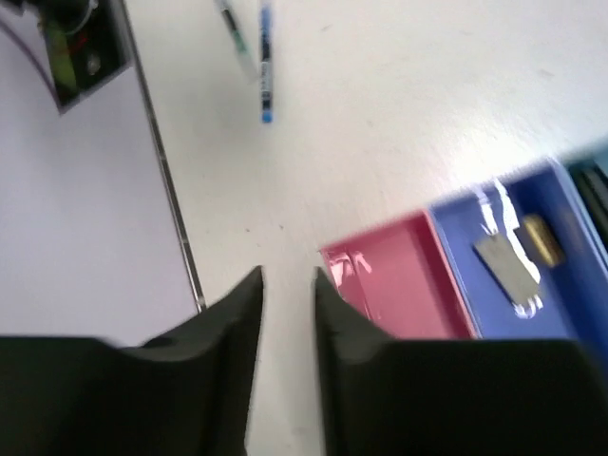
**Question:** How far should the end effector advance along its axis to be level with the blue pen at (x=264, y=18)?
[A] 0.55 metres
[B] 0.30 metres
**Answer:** B

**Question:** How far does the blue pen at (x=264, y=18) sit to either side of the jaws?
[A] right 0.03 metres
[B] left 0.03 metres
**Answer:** B

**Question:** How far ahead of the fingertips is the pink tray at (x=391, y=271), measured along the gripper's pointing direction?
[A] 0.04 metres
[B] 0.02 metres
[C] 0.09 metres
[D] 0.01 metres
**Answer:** C

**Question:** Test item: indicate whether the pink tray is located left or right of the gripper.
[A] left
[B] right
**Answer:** B

